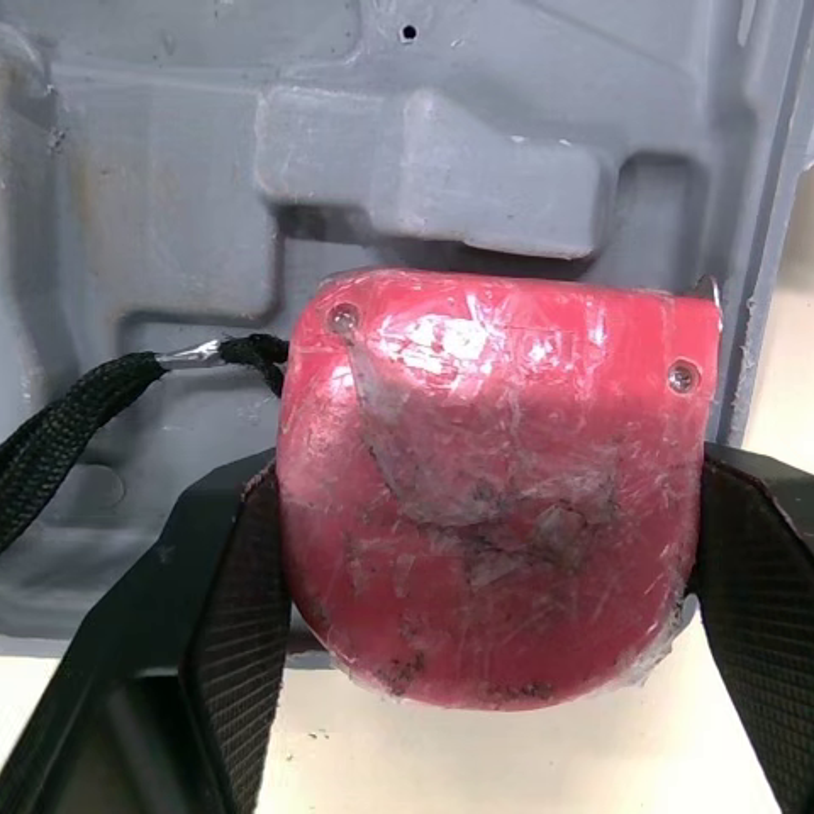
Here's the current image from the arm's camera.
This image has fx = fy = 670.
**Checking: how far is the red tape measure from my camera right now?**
It's about 8.2 centimeters away.

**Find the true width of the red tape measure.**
I'd say 5.4 centimeters.

